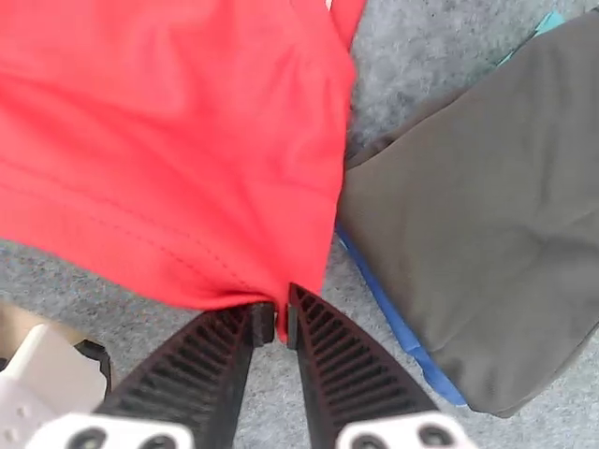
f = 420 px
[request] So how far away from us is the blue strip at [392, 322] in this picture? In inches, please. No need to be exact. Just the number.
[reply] 9
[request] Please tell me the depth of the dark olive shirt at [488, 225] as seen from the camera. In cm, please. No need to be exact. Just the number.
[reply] 20
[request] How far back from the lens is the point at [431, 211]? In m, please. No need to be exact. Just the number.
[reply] 0.20
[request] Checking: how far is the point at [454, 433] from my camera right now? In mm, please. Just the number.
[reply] 73
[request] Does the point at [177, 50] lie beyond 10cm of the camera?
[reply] Yes.
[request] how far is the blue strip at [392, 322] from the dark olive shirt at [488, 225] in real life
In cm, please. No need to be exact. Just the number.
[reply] 7
